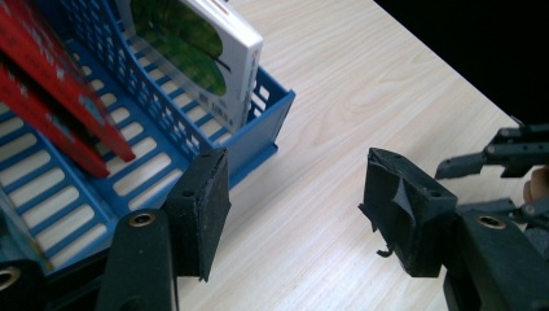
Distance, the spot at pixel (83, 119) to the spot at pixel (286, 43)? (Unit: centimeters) 28.7 centimeters
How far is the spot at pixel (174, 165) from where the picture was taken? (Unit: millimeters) 285 millimeters
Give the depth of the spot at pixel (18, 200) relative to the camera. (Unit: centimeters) 24.4 centimeters
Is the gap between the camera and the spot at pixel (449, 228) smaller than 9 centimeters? yes
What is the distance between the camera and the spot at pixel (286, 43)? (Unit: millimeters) 399 millimeters
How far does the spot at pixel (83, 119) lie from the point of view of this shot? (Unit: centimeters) 19.5 centimeters
